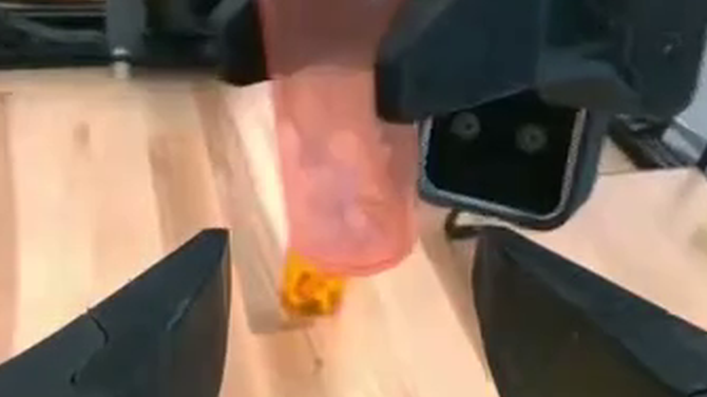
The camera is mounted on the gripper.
How far does the pink medicine bottle at pixel (342, 74) sit from the gripper fingertips? -> 3.1 cm
